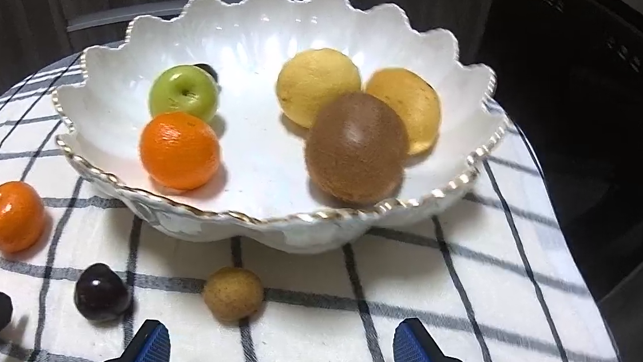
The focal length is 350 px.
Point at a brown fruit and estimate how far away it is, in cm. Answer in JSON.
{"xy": [356, 145], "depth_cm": 16.9}
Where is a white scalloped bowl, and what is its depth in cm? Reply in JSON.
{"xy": [261, 197], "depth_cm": 20.5}
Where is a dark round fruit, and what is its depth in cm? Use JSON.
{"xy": [102, 295], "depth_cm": 15.0}
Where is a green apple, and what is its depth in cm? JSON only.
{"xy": [185, 88], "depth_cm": 20.7}
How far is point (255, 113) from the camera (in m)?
0.26
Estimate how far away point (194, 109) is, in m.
0.21
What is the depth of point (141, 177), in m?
0.20
